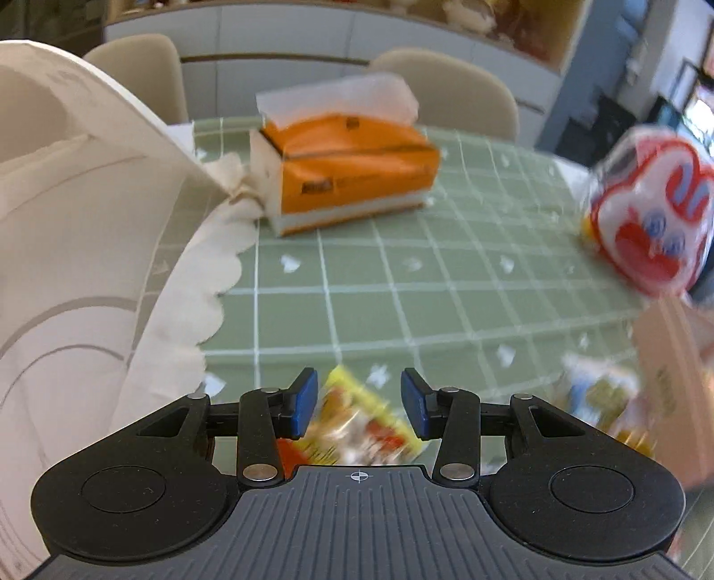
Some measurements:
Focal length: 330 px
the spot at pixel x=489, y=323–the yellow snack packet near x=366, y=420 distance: 5 inches
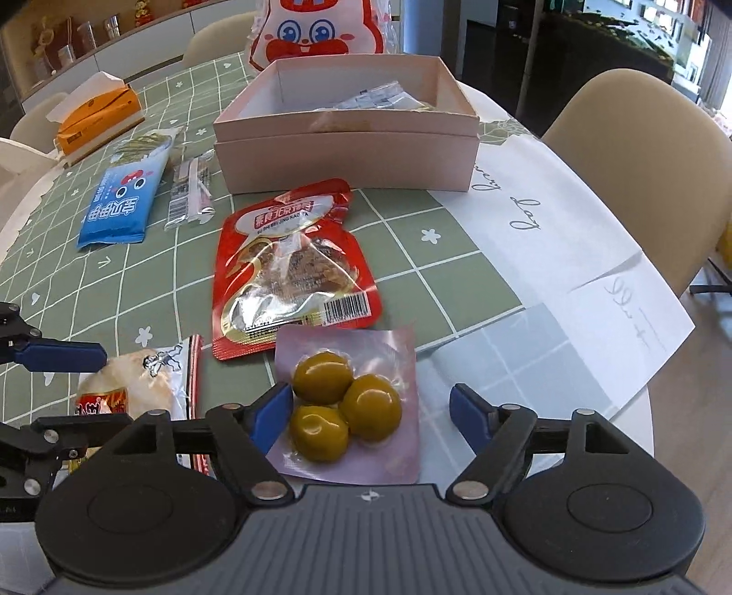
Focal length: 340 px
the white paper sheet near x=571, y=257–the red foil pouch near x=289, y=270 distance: 8 inches
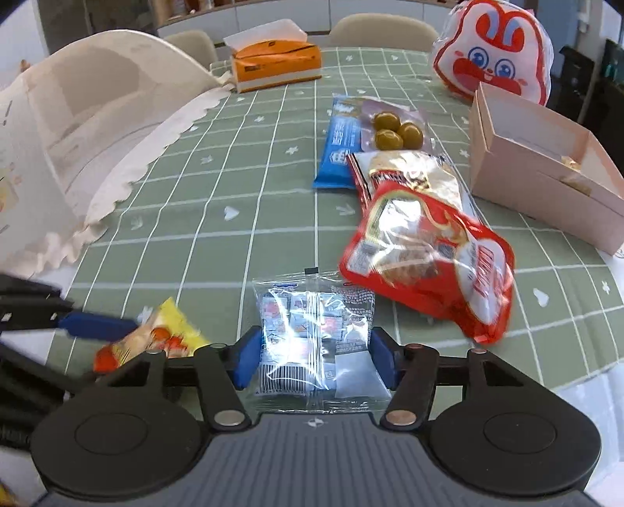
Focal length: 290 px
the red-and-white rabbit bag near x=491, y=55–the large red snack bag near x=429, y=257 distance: 16 inches
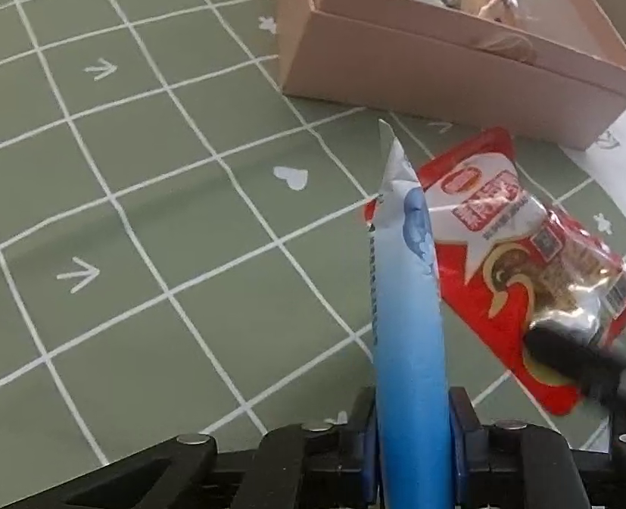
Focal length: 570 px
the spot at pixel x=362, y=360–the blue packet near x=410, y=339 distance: 3 inches
